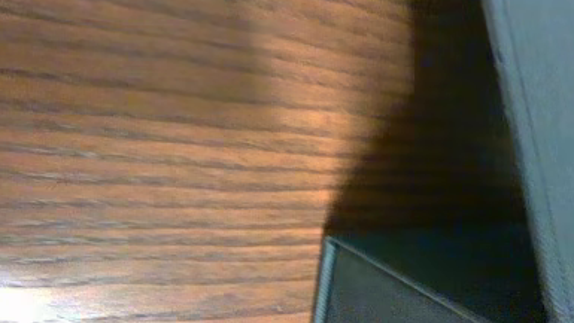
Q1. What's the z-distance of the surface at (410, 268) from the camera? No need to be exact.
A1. That's 5in.

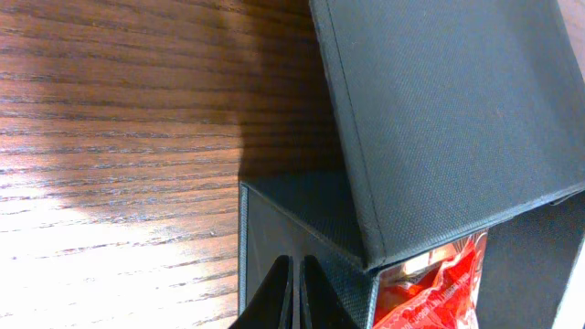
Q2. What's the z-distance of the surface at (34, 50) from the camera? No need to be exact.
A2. That's 4in.

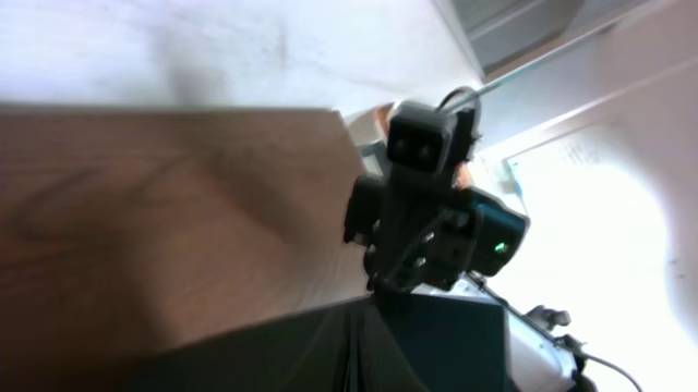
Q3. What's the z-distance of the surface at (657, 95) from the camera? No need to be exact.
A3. That's 73in.

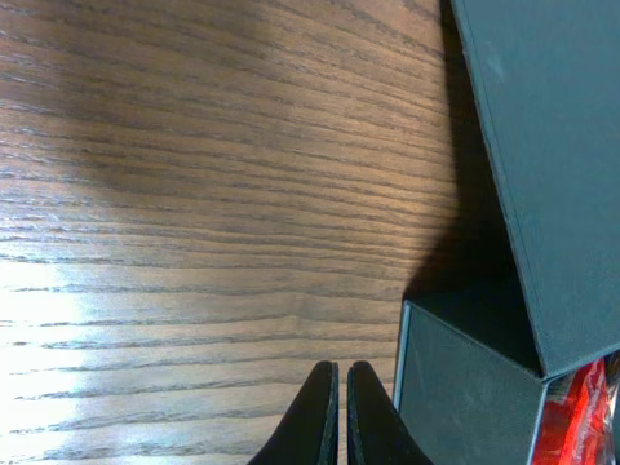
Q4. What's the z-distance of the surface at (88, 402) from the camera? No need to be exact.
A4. That's 6in.

